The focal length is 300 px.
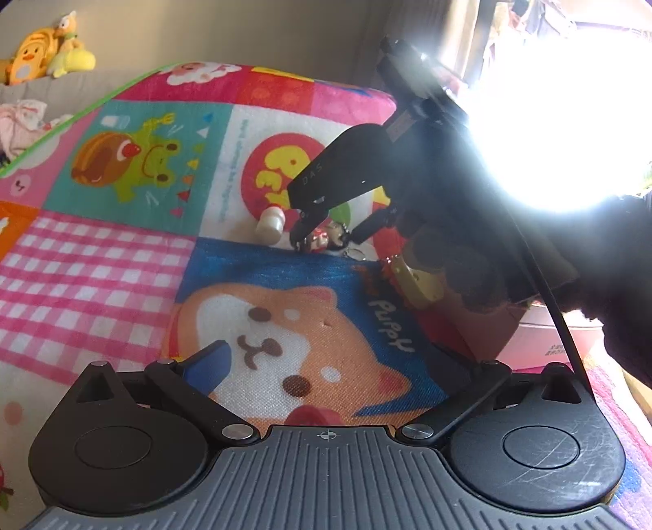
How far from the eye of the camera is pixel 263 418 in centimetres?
14.3

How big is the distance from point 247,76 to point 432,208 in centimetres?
36.4

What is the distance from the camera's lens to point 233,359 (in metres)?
0.173

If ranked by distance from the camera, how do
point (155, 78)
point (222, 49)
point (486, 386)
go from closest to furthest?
point (486, 386) < point (155, 78) < point (222, 49)

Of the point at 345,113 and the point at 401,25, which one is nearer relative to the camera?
the point at 345,113

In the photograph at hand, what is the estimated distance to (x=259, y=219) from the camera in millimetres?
325

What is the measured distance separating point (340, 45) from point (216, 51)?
48.6 centimetres

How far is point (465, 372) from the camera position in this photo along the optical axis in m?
0.099

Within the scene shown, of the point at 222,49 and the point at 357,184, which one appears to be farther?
the point at 222,49

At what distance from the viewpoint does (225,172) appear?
1.075 feet

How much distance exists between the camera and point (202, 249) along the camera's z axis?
0.269 meters

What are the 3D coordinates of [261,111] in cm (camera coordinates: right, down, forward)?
(-8.5, -20.4, 34.9)

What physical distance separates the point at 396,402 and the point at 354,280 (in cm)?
14.0

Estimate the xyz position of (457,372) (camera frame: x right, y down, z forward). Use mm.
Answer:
(50, 39, 104)

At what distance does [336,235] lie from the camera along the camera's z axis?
1.044ft

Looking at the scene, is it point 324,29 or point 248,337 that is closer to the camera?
point 248,337

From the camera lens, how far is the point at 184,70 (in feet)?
1.146

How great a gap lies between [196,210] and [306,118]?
186mm

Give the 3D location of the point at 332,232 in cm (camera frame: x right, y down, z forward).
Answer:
(0.5, -3.8, 31.6)

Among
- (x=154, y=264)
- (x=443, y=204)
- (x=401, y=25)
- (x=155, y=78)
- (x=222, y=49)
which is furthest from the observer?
(x=222, y=49)

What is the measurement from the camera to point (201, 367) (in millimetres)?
104

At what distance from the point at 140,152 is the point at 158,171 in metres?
0.041

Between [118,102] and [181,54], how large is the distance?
83.5 centimetres
